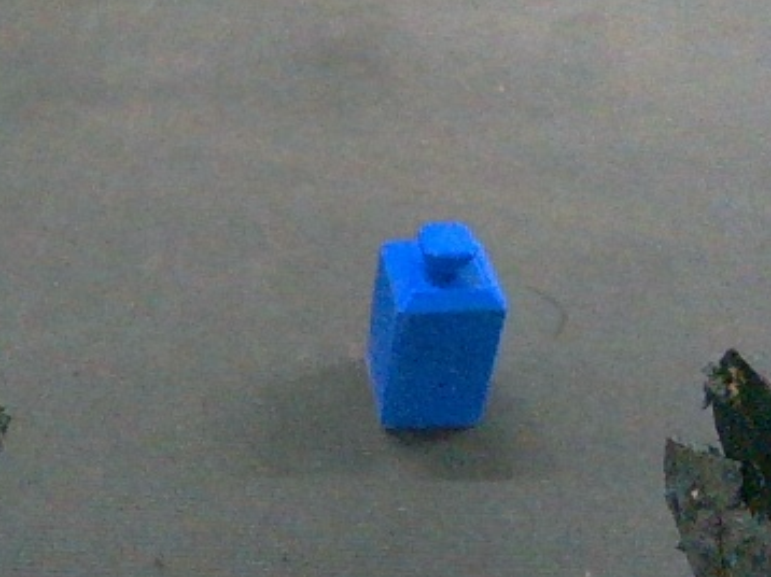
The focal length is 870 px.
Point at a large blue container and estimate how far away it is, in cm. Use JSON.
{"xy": [440, 306], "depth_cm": 34.7}
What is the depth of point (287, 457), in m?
0.369
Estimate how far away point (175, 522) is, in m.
0.341
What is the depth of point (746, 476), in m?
0.091
